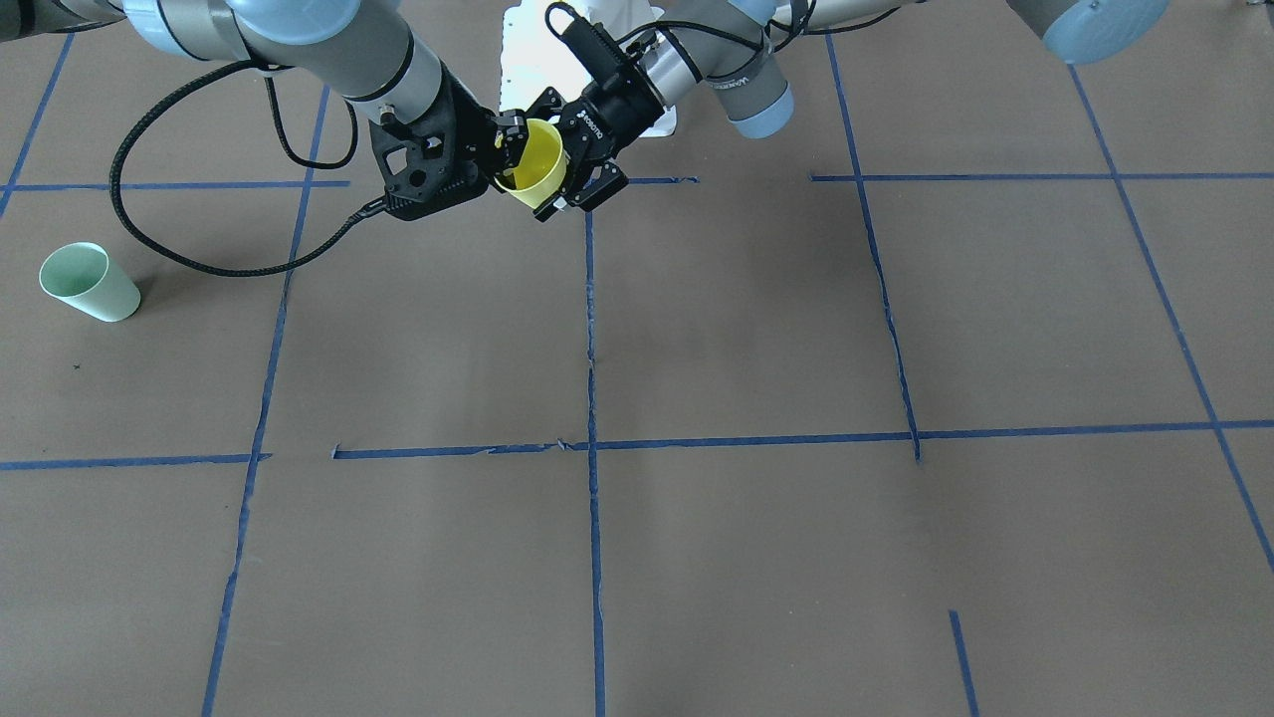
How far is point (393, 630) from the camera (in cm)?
74.6
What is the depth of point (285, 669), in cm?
72.3
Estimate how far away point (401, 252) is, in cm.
93.4
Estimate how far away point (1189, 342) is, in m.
0.930
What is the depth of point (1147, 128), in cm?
108.1
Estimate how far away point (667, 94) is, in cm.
70.9
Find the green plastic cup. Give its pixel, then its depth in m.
(83, 273), 0.850 m
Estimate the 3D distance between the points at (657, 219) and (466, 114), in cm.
42.6
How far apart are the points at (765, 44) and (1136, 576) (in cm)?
73.7
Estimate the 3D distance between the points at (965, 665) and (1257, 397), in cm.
55.6
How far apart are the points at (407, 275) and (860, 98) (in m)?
0.740
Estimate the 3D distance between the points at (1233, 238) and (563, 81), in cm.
101.8
